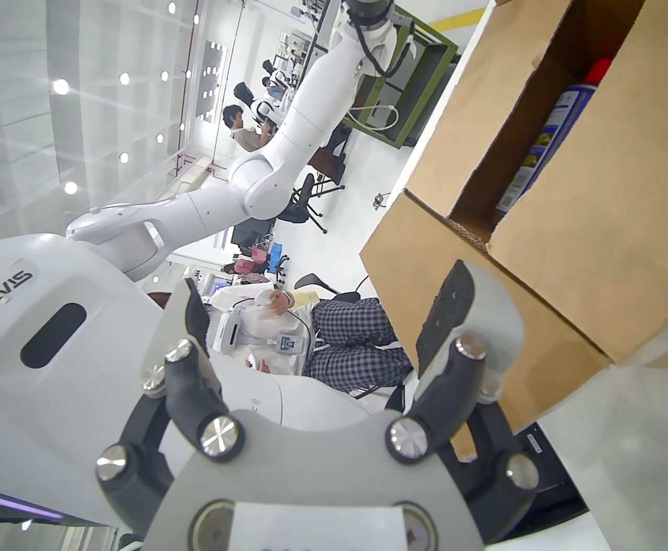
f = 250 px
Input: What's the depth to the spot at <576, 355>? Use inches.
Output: 5.4 in
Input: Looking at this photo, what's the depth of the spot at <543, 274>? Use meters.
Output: 0.164 m
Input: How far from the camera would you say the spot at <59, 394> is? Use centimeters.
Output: 19.7 cm
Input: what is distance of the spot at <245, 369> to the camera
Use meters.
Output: 0.376 m
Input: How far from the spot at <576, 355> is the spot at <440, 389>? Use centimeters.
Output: 14.6 cm
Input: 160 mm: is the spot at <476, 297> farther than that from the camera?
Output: no
